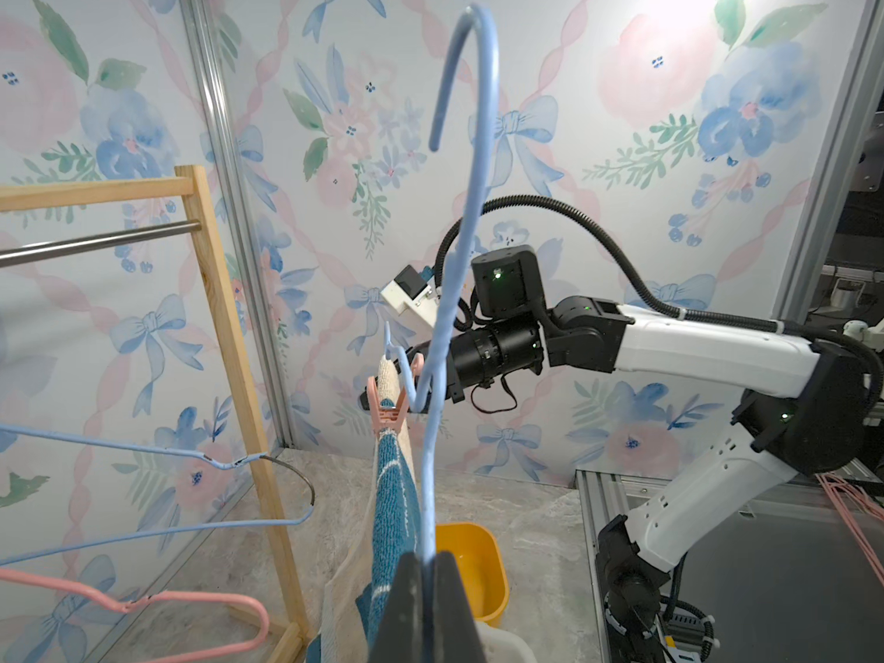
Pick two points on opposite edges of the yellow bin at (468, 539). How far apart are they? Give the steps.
Real size ≈ 15.1 cm
Edge pixels: (455, 523), (503, 611)
Size in the image = √((503 - 455)² + (611 - 523)²) = 100 px
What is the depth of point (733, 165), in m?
0.62
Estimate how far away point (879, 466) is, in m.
0.89
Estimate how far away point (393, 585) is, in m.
0.08
